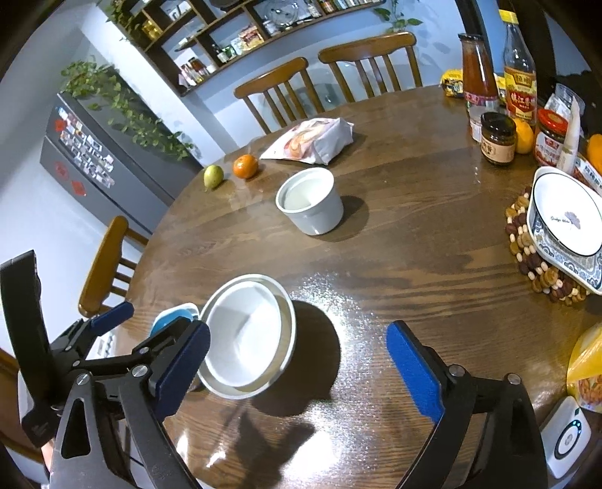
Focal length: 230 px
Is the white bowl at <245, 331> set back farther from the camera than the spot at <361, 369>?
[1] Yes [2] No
1
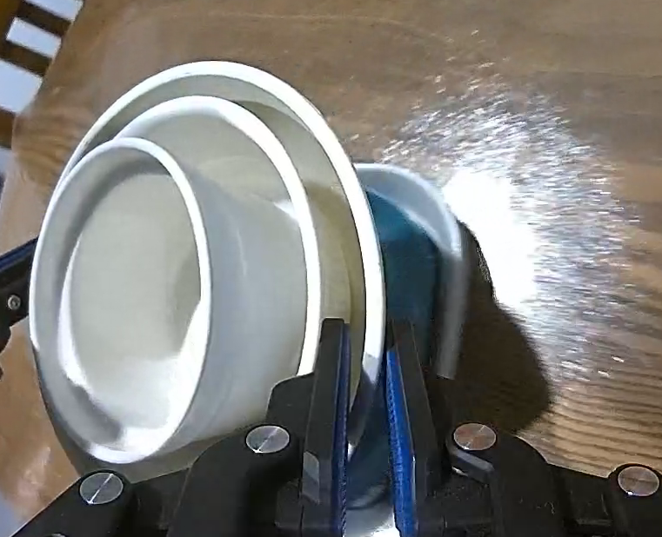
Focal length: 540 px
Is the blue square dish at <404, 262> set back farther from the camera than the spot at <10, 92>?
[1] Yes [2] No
2
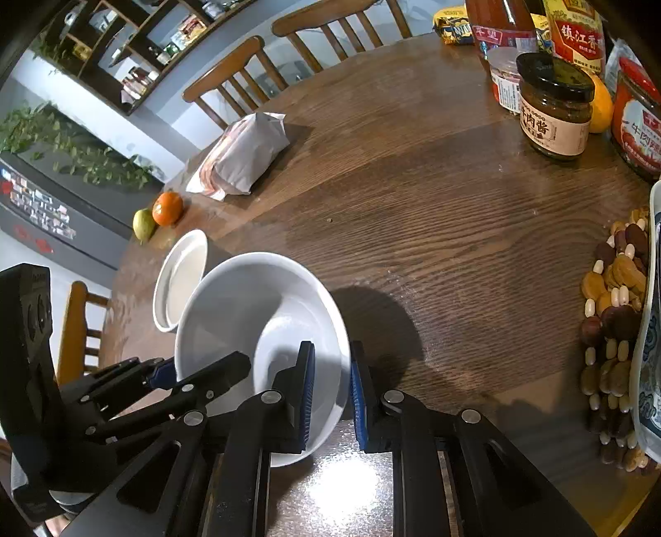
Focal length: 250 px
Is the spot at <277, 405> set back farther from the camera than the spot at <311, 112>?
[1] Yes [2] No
2
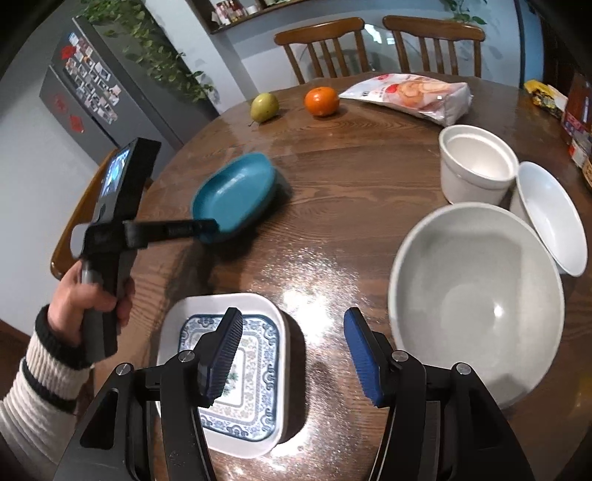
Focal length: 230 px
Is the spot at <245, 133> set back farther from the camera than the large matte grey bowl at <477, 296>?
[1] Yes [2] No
1
